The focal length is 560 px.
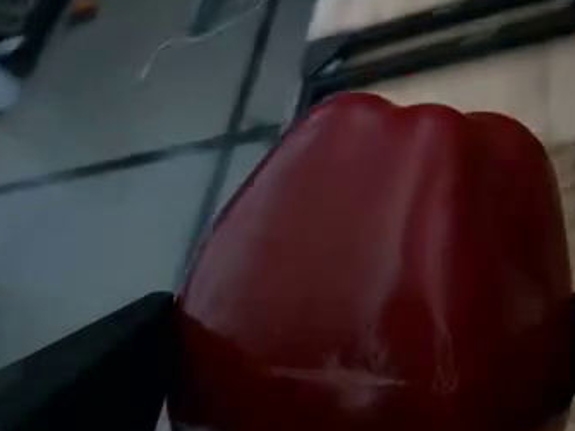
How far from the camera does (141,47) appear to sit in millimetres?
2959

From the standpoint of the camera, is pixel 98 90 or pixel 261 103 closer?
pixel 261 103

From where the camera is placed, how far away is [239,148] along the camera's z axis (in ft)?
6.88

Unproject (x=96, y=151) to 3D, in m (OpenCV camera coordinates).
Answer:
(-0.877, -0.294, 2.647)

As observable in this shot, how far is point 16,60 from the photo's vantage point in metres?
3.58

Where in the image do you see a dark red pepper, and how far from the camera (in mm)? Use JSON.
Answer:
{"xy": [373, 299], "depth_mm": 80}

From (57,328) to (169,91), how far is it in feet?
3.70

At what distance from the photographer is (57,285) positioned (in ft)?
7.50

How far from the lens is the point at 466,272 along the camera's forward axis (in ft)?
0.26

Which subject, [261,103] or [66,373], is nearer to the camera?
[66,373]

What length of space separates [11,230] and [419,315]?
9.721 ft

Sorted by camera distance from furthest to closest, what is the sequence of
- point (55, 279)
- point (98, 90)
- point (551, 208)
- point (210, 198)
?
point (98, 90) > point (55, 279) > point (210, 198) > point (551, 208)

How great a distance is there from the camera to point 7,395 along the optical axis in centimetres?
6.6

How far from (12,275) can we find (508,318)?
2.74 metres

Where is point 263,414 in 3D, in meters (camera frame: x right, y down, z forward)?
(-0.004, 0.030, 0.084)

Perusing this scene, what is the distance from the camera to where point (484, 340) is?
7.8 centimetres

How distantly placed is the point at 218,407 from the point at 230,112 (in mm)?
2194

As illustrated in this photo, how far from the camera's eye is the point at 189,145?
226.7 centimetres
